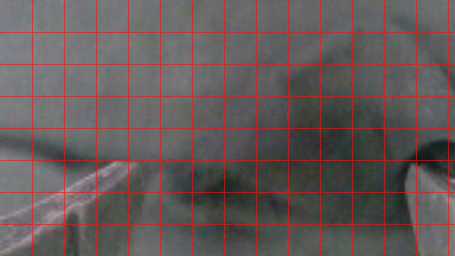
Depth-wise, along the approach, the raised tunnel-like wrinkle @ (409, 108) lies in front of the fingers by 1.7 cm.
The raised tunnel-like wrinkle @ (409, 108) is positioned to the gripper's right.
